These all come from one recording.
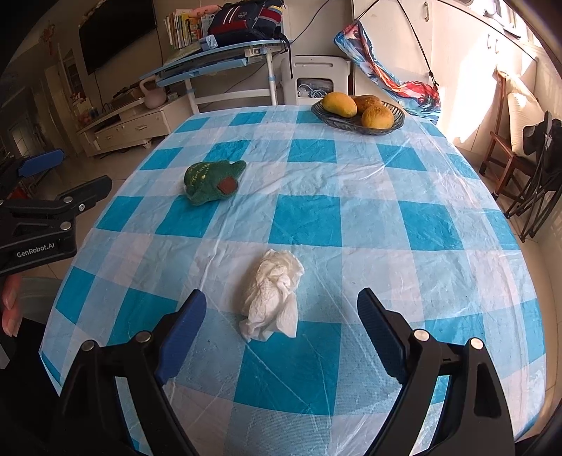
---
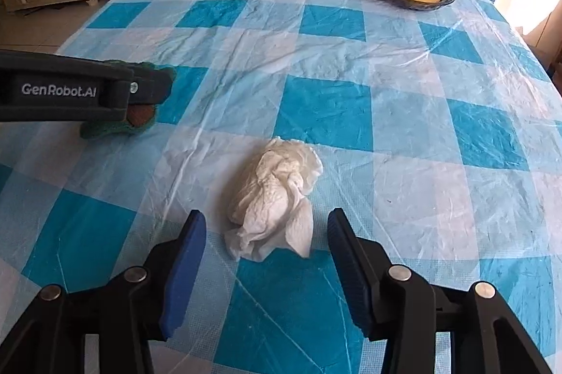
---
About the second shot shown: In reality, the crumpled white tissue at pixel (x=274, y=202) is 3 centimetres wide.
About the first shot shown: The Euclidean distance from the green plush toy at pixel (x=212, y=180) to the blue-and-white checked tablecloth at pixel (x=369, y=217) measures 14 centimetres.
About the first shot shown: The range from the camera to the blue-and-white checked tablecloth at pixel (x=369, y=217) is 17 centimetres.
